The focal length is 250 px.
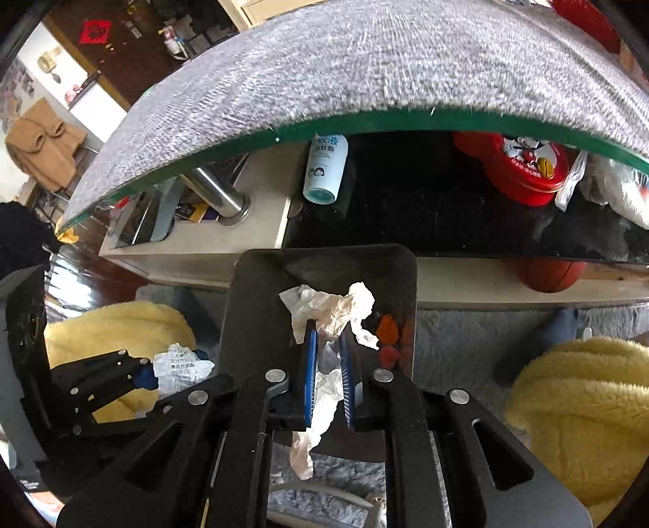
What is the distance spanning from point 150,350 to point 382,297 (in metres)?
0.356

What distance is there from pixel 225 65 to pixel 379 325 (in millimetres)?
292

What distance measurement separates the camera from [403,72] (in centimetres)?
7.9

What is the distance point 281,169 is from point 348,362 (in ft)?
0.960

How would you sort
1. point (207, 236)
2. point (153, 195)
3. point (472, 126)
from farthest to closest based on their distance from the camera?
point (153, 195), point (207, 236), point (472, 126)

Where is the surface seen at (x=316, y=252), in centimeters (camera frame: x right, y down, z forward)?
(-0.7, -1.5, 24.1)

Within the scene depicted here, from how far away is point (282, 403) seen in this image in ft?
0.228

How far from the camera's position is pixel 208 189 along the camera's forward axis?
0.838ft

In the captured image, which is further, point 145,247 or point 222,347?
point 145,247

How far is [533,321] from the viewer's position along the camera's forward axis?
316 millimetres

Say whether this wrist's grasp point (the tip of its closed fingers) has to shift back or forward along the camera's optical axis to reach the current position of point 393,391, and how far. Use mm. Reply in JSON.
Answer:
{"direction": "back", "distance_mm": 60}

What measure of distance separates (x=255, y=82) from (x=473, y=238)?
23.0cm

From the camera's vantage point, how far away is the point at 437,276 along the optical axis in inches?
13.93

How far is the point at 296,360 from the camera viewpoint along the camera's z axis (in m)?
0.089

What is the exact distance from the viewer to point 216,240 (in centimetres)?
30.6

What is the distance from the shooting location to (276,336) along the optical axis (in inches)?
8.96

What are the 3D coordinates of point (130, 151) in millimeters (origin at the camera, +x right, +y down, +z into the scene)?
(-194, -116, 174)

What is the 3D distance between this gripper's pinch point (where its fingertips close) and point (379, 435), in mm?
115

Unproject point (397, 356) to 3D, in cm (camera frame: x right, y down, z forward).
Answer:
(5.8, 7.1, 18.4)

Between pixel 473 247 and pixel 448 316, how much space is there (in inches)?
8.19

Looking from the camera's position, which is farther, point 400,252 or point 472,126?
point 400,252

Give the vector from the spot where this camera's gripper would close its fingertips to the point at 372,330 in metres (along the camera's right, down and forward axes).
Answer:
(0.039, 0.015, 0.069)

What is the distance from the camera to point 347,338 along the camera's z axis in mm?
100

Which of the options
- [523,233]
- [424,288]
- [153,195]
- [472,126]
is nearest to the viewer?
[472,126]

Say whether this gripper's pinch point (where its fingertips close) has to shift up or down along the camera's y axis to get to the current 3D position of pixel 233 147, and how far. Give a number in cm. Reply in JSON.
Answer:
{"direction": "up", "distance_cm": 9.2}

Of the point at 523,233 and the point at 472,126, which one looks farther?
the point at 523,233

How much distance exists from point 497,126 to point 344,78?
6.8 centimetres
